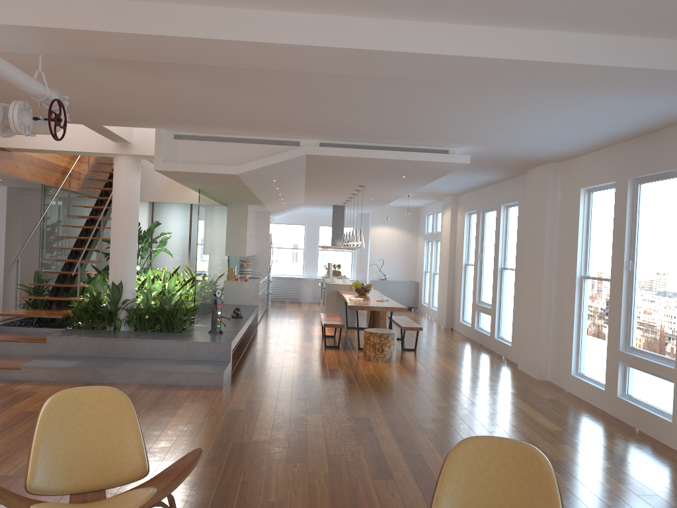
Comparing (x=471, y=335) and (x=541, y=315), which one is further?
(x=471, y=335)

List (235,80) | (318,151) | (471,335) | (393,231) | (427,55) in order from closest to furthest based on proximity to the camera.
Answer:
(427,55), (235,80), (318,151), (471,335), (393,231)

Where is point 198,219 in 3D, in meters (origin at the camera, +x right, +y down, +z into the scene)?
(-1.95, -0.47, 8.16)

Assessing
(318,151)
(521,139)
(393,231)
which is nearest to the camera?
(521,139)

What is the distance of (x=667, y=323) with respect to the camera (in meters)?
5.12

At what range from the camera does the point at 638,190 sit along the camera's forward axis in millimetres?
5629

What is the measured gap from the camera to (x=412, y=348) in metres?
9.08

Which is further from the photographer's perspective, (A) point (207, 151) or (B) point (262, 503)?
(A) point (207, 151)

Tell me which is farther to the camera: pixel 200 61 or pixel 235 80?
pixel 235 80

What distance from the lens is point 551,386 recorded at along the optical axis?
6977 mm

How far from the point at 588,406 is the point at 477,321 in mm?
4350

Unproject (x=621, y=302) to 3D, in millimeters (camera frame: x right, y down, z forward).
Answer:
(2762, 474, 5717)

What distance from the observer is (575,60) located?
130 inches

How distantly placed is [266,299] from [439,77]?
1029 centimetres

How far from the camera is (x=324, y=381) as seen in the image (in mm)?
6701

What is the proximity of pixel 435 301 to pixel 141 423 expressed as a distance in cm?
985

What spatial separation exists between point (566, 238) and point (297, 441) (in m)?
4.19

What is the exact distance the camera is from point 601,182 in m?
6.21

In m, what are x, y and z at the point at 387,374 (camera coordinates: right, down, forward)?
(0.60, 1.48, 7.22)

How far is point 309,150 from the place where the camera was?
6.34 m

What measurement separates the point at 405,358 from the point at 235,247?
429cm

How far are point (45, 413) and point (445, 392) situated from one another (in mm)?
4462

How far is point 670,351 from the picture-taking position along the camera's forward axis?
507 centimetres
